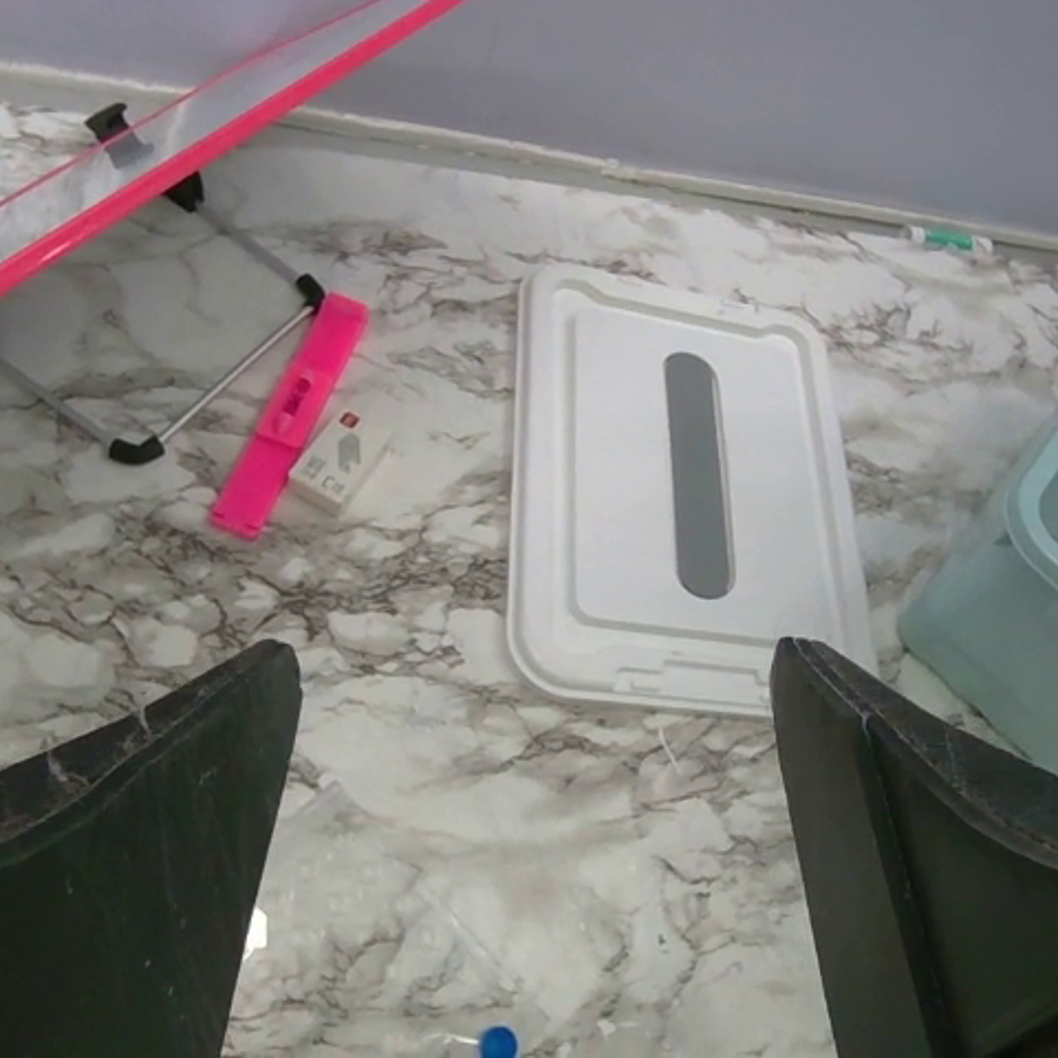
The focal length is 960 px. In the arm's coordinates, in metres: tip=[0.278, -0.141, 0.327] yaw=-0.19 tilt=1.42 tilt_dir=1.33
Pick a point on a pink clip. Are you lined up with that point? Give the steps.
Pink clip: pixel (294, 415)
Spot straight below the gripper: (339, 942)
Error right in the image ≈ -0.057 m
Error up in the image ≈ 0.255 m
Image right, in the arm's axes = (cos(yaw), sin(yaw)) = (cos(-0.19), sin(-0.19)) = (0.982, -0.189)
Image up, in the arm's axes = (-sin(yaw), cos(yaw)) = (0.189, 0.982)
Move = error right × image right + error up × image up = -0.057 × (0.982, -0.189) + 0.255 × (0.189, 0.982) = (-0.008, 0.261) m
New position = tip + move = (0.278, -0.141) + (-0.008, 0.261) = (0.270, 0.120) m
Distance to move = √((-0.008)² + 0.261²) = 0.261 m
Lined up (within 0.02 m)? 0.261 ≥ 0.02, so no
